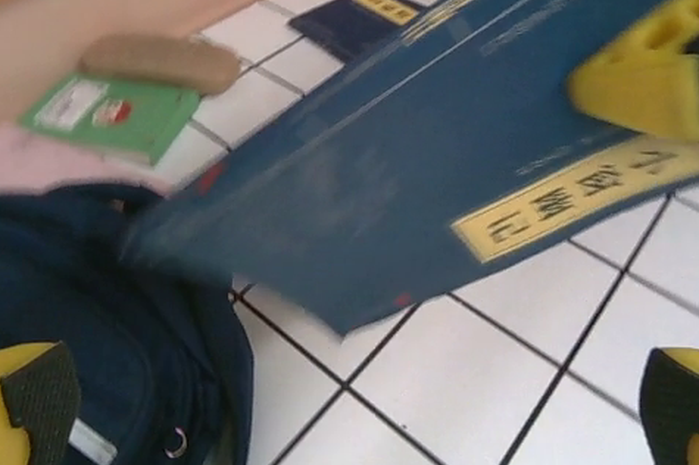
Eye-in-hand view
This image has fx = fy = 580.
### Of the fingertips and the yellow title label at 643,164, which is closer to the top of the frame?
the yellow title label at 643,164

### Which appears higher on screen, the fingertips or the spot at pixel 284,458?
the fingertips

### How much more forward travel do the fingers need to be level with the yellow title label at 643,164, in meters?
0.117 meters

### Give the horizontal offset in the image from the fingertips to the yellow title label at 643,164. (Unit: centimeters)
right by 10.3 centimeters

